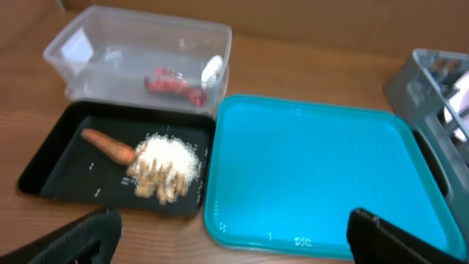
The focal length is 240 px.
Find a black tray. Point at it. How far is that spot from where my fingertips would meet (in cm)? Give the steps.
Where the fingertips would meet: pixel (233, 216), depth ≈ 9.5 cm
Black tray: pixel (59, 178), depth ≈ 37.9 cm
Ahead = object depth - fingertip depth = 37.9 - 9.5 = 28.4 cm
Right of the fingertips ≈ -28.2 cm
Down from the fingertips ≈ 4.0 cm
Straight-line distance = sqrt(ahead^2 + right^2 + down^2) = sqrt(28.4^2 + (-28.2)^2 + 4.0^2) = 40.2 cm
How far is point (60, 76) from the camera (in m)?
0.52
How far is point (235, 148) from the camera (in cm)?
45.1
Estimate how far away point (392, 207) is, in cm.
41.1
